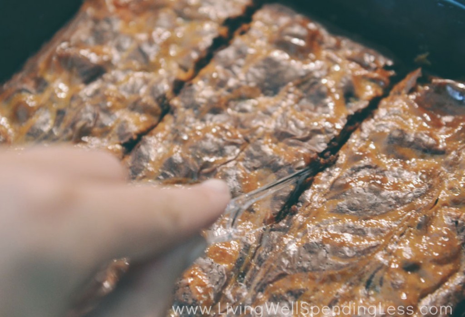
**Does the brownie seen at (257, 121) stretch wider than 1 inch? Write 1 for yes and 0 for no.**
1

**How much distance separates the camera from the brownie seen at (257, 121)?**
0.250 metres

